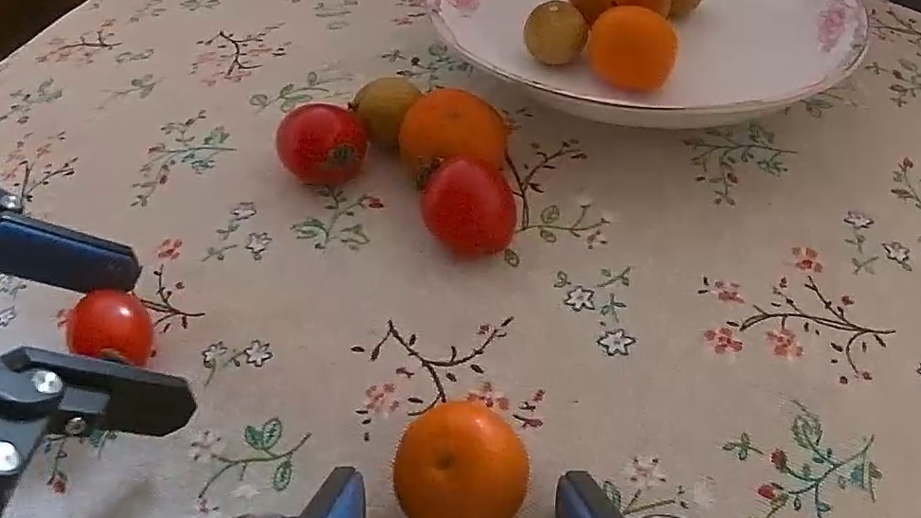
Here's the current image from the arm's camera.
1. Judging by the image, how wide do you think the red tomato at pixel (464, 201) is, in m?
0.029
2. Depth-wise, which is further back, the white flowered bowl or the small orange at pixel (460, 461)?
white flowered bowl
